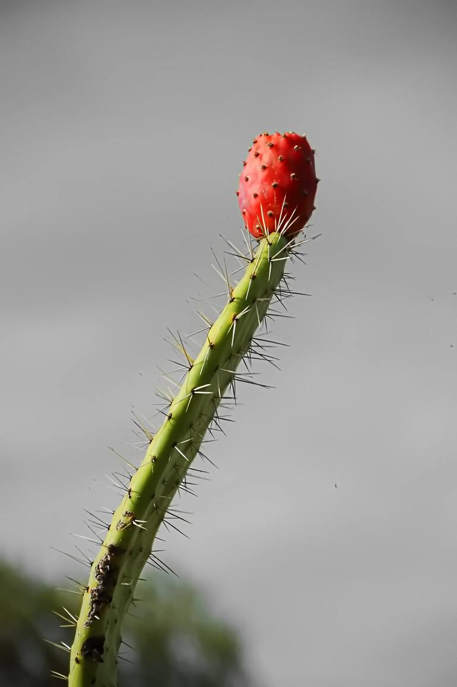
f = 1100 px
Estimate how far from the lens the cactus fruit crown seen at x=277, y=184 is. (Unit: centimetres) 68.7 cm
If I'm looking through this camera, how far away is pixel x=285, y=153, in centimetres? 68.8 cm
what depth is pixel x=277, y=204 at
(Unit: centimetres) 69.3 cm
